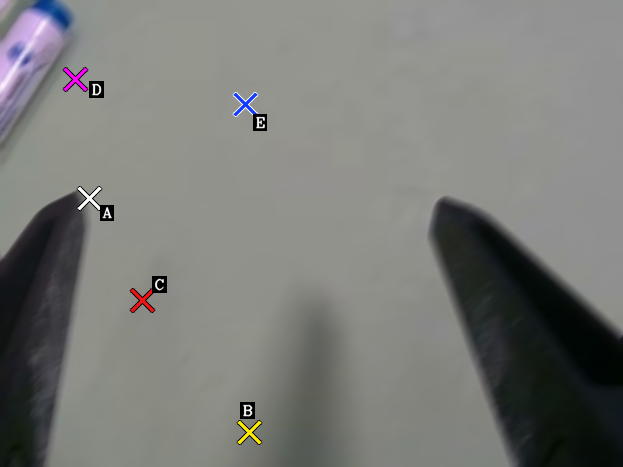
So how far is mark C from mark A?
roughly 38 mm

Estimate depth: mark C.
It's roughly 168 mm from the lens.

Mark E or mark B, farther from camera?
Mark E, it's more distant.

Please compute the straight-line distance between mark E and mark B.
Somewhere around 101 mm.

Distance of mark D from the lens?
It's about 189 mm away.

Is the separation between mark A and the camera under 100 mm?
No

